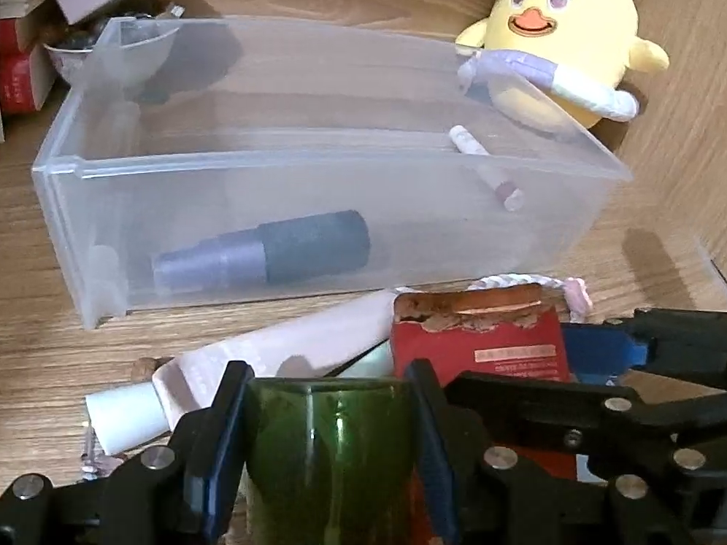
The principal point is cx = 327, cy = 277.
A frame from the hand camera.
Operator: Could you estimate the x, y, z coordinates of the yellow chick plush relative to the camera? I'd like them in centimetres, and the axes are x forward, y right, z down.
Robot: 30.1, 18.6, -18.3
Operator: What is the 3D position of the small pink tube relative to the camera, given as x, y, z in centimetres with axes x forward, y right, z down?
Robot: 15.8, 5.6, -3.7
